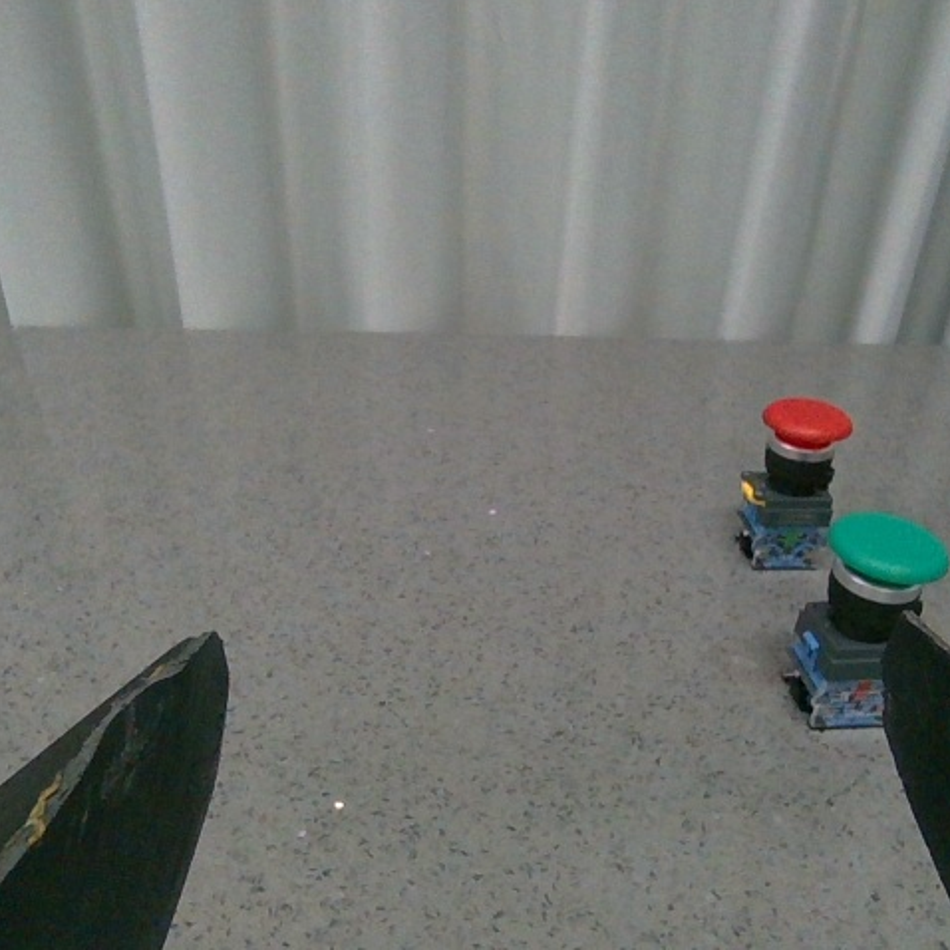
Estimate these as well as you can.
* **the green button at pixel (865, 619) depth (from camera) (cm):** 26.9
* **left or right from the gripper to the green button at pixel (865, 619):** right
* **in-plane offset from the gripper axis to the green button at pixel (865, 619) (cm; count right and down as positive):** [12.7, 10.5]
